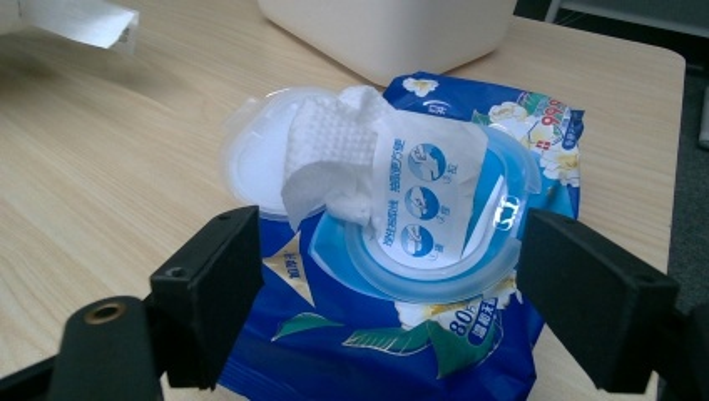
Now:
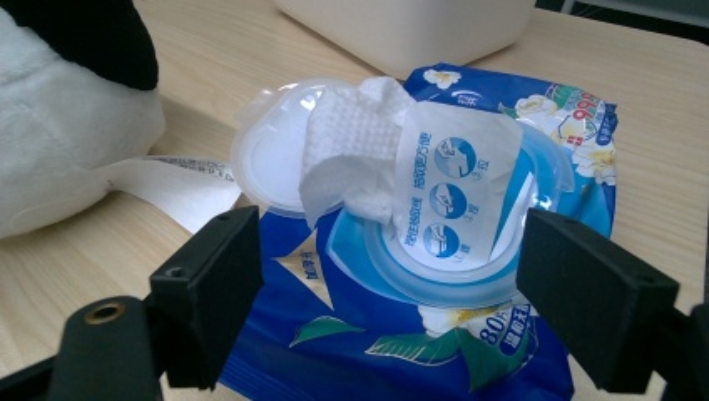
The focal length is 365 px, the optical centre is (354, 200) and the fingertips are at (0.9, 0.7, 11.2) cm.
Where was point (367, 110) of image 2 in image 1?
[346, 119]
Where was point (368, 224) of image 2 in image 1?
[349, 226]
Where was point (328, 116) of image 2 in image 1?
[308, 124]
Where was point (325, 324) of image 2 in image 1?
[305, 320]
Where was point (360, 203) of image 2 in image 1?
[340, 205]
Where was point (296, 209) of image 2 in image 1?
[280, 212]
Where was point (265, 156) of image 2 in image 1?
[250, 161]
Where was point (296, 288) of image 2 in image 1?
[279, 286]
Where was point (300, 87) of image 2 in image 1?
[285, 96]
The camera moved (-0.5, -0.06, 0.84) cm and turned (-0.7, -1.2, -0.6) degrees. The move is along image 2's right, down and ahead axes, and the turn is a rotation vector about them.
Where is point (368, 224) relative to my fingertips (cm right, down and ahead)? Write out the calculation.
Same point in image 1: (349, 226)
Lens distortion: small
Without the rotation = (349, 226) rotated by (0.7, 1.2, 0.6) degrees = (356, 222)
Disparity in x = 356 - 368 = -12 px
Pixels from centre = 356 - 354 = 2 px
Depth = (focal length * move right - pixels from centre * move ahead) / disparity = (365 * (-0.5) - 2 * 0.84) / (-12) = (-182.5 - 1.68) / (-12) = -184.18 / (-12) = 15.3 cm
Right of the camera = (x - centre x) * depth / focal length = (368 - 354) * 15.3 / 365 = 0.6 cm
Down from the camera = (y - centre y) * depth / focal length = (224 - 200) * 15.3 / 365 = 1.0 cm
Offset = (right, down, depth) - fingertips = (0.6, 1.0, 15.3) - (0.9, 0.7, 11.2) = (-0.3, 0.3, 4.1) cm
If I closed now, would that point be between the fingertips? no
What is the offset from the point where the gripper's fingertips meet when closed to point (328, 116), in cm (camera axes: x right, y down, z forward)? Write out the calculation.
Same point in image 1: (308, 124)
Lens distortion: small
Without the rotation = (308, 124) rotated by (0.7, 1.2, 0.6) degrees = (316, 119)
Disparity in x = 316 - 328 = -12 px
Pixels from centre = 316 - 354 = -38 px
Depth = (focal length * move right - pixels from centre * move ahead) / disparity = (365 * (-0.5) - (-38) * 0.84) / (-12) = (-182.5 - (-31.92)) / (-12) = -150.58 / (-12) = 12.5 cm
Right of the camera = (x - centre x) * depth / focal length = (328 - 354) * 12.5 / 365 = -0.9 cm
Down from the camera = (y - centre y) * depth / focal length = (116 - 200) * 12.5 / 365 = -2.9 cm
Offset = (right, down, depth) - fingertips = (-0.9, -2.9, 12.5) - (0.9, 0.7, 11.2) = (-1.8, -3.6, 1.3) cm
If I closed now, would that point be between the fingertips? no
